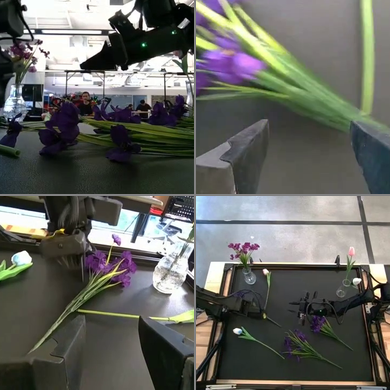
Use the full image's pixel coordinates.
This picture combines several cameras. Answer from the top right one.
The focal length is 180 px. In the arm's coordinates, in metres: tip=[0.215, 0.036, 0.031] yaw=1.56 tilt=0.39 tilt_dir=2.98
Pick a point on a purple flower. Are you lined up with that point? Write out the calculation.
Purple flower: pixel (224, 62)
Going straight down, the gripper lands at: (305, 122)
Gap right in the picture ≈ -0.056 m
Gap up in the picture ≈ 0.043 m
Picture right, in the arm's axes = (cos(yaw), sin(yaw)) = (cos(1.56), sin(1.56)) = (0.011, 1.000)
Picture up, in the arm's axes = (-sin(yaw), cos(yaw)) = (-1.000, 0.011)
Move = gap right * picture right + gap up * picture up = -0.056 * (0.011, 1.000) + 0.043 * (-1.000, 0.011) = (-0.044, -0.056) m
Goal = tip + move = (0.215, 0.036) + (-0.044, -0.056) = (0.171, -0.020) m
Length of the move = sqrt((-0.044)^2 + (-0.056)^2) = 0.071 m
Lined up (within 0.02 m)? 0.071 >= 0.02, so no
